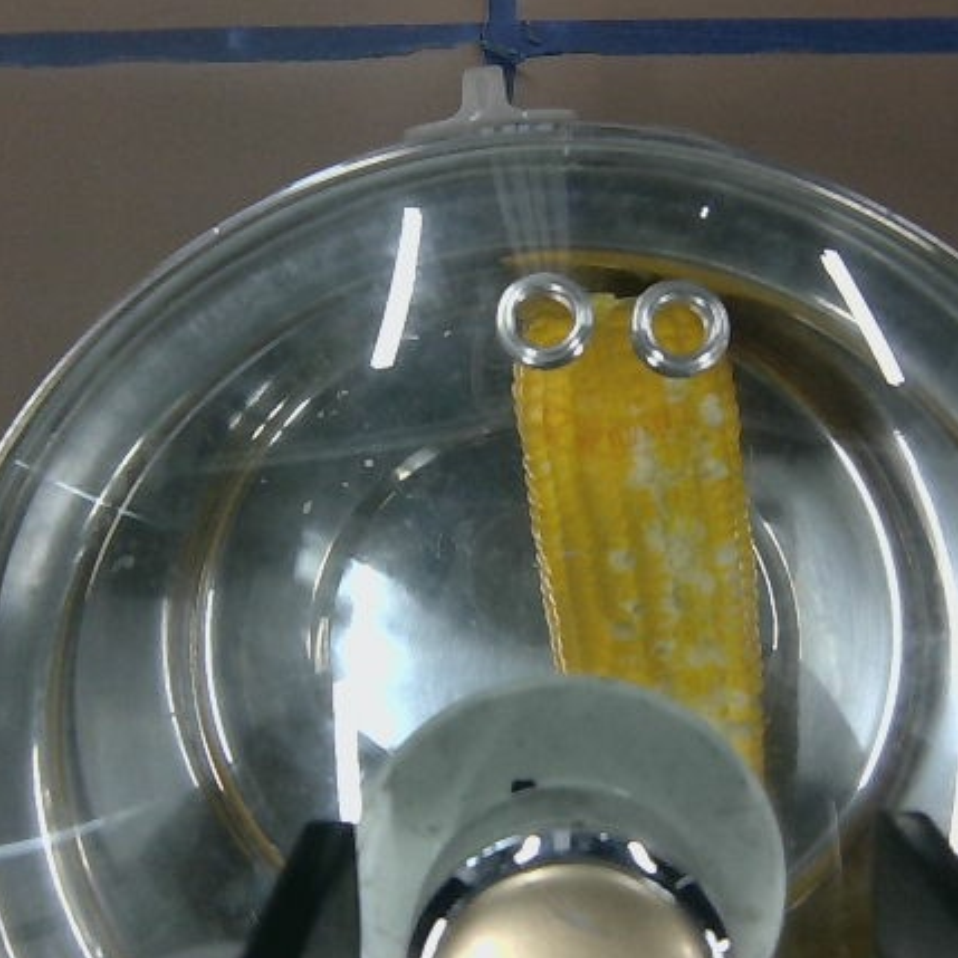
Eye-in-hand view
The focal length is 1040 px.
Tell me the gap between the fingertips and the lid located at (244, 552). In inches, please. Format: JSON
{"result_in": 6.0}
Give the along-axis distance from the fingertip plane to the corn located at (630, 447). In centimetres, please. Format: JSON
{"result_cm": 7.4}
